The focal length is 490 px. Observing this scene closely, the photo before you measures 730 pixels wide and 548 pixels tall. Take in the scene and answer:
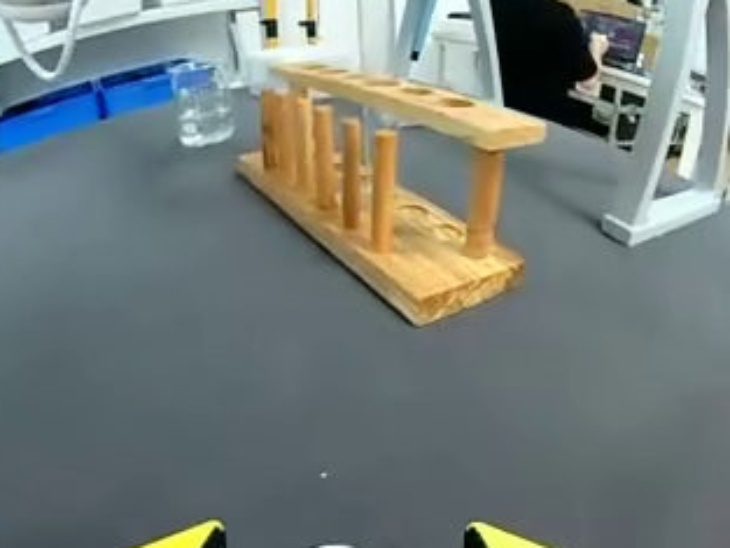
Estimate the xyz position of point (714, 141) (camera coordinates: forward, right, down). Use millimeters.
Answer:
(315, 281, -120)

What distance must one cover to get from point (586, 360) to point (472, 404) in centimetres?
6.1

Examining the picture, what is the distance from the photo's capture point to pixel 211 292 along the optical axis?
9.45 inches

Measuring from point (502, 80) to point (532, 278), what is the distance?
1.628m

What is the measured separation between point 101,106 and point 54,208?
59.52 inches

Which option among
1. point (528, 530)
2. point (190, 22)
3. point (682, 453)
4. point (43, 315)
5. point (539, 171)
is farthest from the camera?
point (190, 22)

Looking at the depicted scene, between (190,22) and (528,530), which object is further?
(190,22)

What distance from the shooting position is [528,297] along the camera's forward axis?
23.6 centimetres

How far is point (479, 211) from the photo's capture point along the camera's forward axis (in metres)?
0.224

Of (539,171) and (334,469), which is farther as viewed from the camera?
(539,171)

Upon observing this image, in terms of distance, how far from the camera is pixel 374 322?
0.217 m

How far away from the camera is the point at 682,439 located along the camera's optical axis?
154 millimetres

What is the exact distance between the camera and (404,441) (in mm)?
160

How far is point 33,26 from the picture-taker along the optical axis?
4.378 feet

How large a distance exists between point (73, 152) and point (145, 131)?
0.096 m

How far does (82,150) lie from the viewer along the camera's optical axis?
0.522 m

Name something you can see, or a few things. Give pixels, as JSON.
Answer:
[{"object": "beaker", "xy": [204, 103]}]

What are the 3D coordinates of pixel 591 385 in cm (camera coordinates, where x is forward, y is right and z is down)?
(18.1, 9.2, 4.3)
